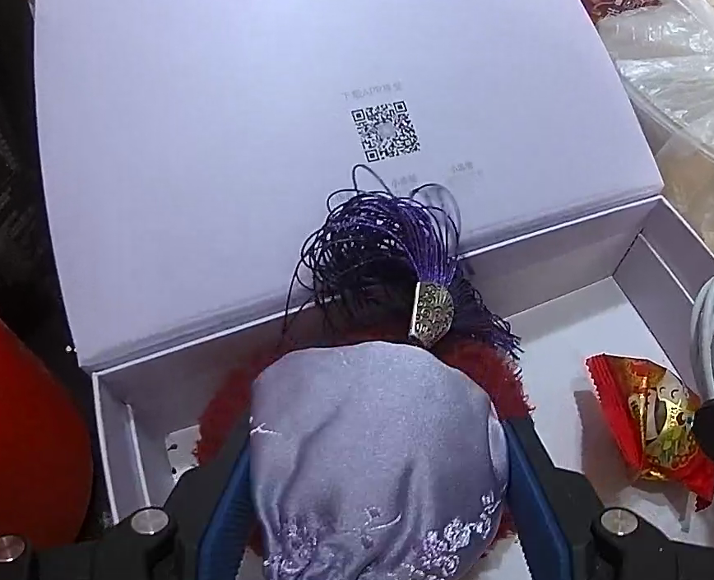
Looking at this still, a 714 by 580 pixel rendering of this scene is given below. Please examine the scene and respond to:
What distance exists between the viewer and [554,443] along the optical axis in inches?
6.97

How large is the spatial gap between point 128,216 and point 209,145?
0.033 m

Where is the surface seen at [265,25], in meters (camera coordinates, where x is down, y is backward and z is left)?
(-0.090, -0.155, 0.032)

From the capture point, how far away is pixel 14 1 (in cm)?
13.1

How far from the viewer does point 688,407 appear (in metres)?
0.150

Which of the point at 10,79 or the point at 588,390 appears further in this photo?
the point at 588,390

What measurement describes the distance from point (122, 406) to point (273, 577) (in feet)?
0.287

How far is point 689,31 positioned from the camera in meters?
0.177

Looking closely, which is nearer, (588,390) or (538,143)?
(538,143)

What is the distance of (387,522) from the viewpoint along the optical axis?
0.085 meters

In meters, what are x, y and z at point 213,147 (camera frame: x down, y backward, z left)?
(-0.044, -0.147, 0.044)

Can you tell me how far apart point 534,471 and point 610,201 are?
4.80 inches

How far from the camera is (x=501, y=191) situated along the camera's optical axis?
16.2 cm

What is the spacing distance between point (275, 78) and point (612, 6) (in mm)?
258

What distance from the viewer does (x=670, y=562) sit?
2.38 inches

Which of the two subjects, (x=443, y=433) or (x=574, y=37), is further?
(x=574, y=37)

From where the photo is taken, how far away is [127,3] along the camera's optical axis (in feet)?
0.485

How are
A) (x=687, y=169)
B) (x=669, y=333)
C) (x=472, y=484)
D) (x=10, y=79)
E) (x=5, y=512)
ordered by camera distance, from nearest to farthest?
(x=472, y=484) → (x=5, y=512) → (x=10, y=79) → (x=687, y=169) → (x=669, y=333)

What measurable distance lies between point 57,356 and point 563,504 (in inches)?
8.41

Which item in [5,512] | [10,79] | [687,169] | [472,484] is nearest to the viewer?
[472,484]

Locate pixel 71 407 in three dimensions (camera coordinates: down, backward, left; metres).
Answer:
(0.045, -0.168, 0.110)

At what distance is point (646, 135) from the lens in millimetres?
179

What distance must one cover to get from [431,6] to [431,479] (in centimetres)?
16.2
